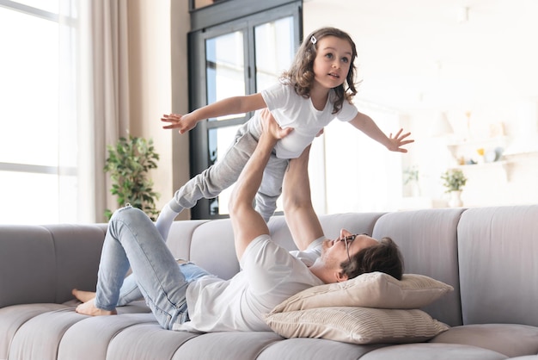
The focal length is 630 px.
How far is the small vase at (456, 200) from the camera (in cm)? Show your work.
Edge pixels: (455, 190), (455, 207)
True span ≈ 22.1 cm
Span in the image = 207 - 190 = 17 px
Depth = focal length · true span / span in the image = 630 · 22.1 / 17 = 819.0 cm
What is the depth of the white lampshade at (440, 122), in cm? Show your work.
Edge pixels: (442, 111), (442, 136)
True span ≈ 28.3 cm
Span in the image = 136 - 111 = 25 px
Depth = focal length · true span / span in the image = 630 · 28.3 / 25 = 713.2 cm
